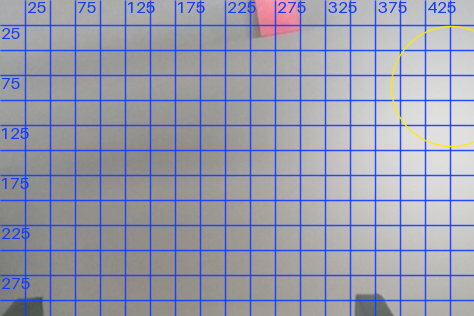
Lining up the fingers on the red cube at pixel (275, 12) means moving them 0.05 m to the right and 0.11 m up.
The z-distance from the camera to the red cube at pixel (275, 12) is 0.46 m.
